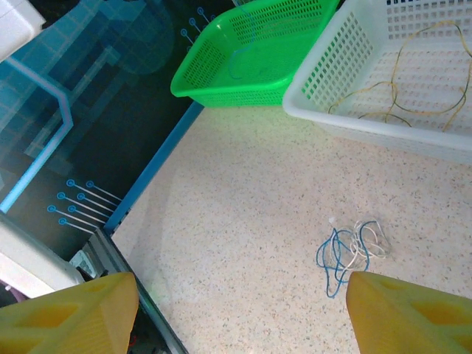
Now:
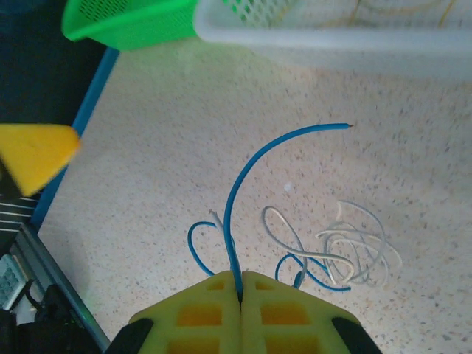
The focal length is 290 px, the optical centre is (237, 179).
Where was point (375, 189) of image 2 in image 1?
[396, 227]
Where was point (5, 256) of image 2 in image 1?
[80, 251]
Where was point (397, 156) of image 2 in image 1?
[413, 207]
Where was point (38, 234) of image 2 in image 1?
[112, 237]
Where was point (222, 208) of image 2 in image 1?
[278, 231]
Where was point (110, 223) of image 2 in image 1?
[180, 234]
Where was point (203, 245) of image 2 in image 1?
[261, 257]
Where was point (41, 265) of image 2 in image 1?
[111, 262]
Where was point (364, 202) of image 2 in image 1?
[387, 235]
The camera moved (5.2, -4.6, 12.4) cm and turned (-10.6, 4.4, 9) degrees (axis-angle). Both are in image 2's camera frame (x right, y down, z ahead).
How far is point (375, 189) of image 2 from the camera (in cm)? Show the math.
Same point in image 1: (396, 227)
Lens distortion: small
Without the rotation = (396, 227) rotated by (10.6, -4.4, -9) degrees = (369, 150)
Parallax in y = 150 - 189 = -39 px
Pixels from centre = 150 - 179 = -29 px
Depth = (focal length · move down - pixels from centre · move ahead) / parallax = (290 · (-4.6) - (-29) · 12.4) / (-39) = (-1334 - (-359.6)) / (-39) = -974.4 / (-39) = 25.0 cm
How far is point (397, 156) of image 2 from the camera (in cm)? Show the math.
Same point in image 1: (413, 207)
Lens distortion: small
Without the rotation = (413, 207) rotated by (10.6, -4.4, -9) degrees = (383, 128)
Parallax in y = 128 - 156 = -28 px
Pixels from centre = 128 - 179 = -51 px
Depth = (focal length · move down - pixels from centre · move ahead) / parallax = (290 · (-4.6) - (-51) · 12.4) / (-28) = (-1334 - (-632.4)) / (-28) = -701.6 / (-28) = 25.1 cm
